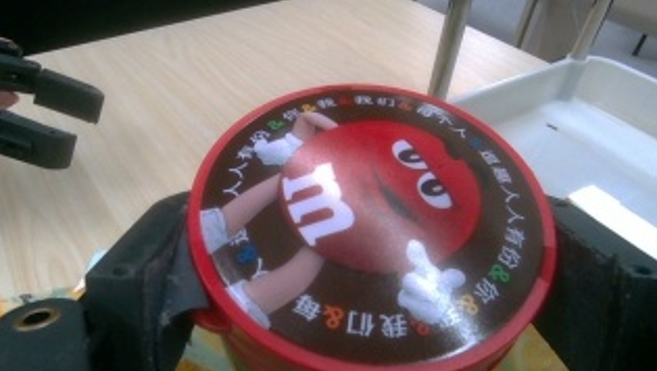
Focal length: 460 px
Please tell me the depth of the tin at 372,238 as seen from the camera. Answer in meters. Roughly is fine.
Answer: Approx. 0.08 meters.
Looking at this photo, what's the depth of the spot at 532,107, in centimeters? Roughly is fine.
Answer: Approx. 37 centimeters.
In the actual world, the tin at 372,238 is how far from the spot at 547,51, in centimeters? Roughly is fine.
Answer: Approx. 183 centimeters.
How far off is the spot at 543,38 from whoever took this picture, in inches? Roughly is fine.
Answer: Approx. 64 inches.
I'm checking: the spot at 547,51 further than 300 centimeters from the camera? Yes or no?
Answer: No.
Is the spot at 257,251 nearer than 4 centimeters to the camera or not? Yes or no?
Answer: No.
